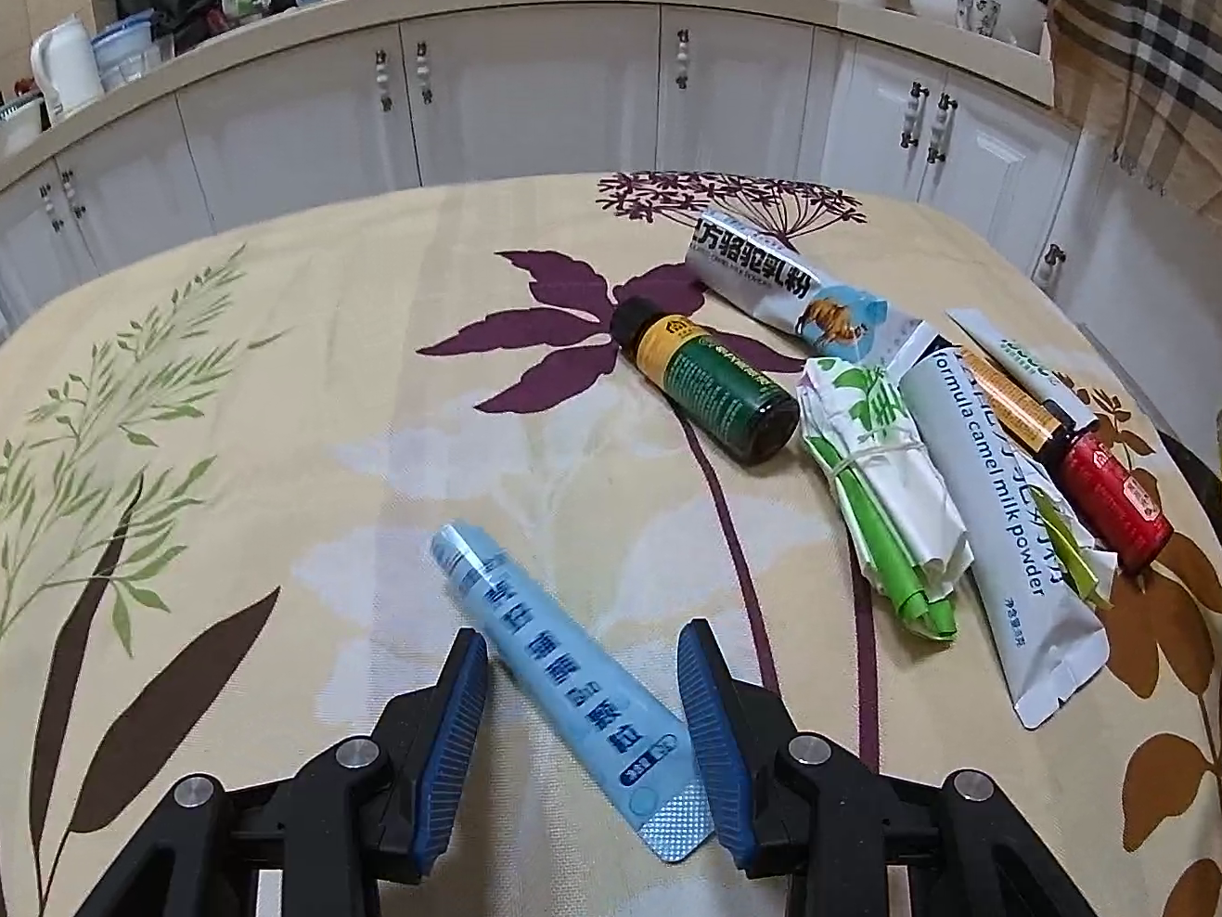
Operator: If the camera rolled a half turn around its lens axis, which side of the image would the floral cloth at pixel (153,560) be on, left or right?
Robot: right
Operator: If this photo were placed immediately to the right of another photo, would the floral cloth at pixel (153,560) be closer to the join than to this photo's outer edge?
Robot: yes
